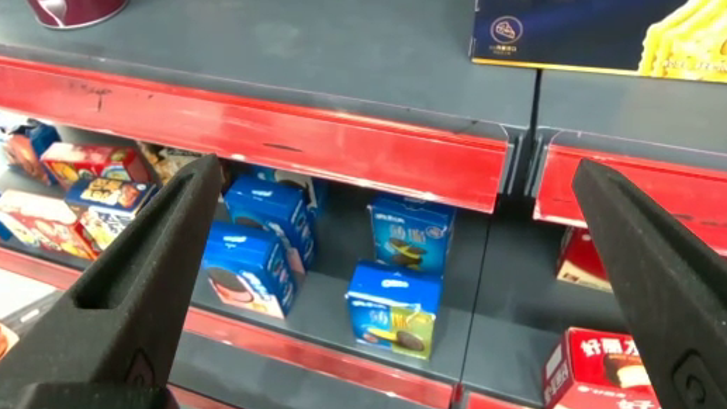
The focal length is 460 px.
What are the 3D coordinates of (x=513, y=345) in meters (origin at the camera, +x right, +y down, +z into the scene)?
(0.184, 0.171, 0.564)

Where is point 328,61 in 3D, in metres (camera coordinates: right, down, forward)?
(-0.021, -0.088, 0.278)

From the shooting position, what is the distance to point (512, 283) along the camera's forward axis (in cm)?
61.4

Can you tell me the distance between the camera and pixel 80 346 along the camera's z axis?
0.069 m

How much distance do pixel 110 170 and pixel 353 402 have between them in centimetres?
49.7

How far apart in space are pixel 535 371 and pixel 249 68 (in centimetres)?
47.1

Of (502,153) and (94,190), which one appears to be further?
(94,190)

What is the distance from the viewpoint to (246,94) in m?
0.273

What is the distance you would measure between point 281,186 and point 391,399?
31.1 centimetres

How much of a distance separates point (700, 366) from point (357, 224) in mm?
607

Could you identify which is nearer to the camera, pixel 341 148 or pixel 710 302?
pixel 710 302

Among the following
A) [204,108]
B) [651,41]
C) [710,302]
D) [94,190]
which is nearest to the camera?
[710,302]

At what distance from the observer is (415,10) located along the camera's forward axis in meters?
0.306

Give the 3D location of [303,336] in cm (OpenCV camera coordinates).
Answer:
(-7.7, 16.8, 59.3)

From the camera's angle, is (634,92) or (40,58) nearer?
(634,92)

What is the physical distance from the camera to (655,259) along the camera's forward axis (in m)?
0.087

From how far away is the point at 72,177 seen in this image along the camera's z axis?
0.735 metres

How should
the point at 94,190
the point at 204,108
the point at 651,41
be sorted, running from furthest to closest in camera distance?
the point at 94,190
the point at 204,108
the point at 651,41

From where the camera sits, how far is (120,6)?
340 mm

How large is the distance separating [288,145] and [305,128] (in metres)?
0.017

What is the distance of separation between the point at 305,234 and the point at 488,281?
0.252 meters

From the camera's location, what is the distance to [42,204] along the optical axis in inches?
25.07

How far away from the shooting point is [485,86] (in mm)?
248
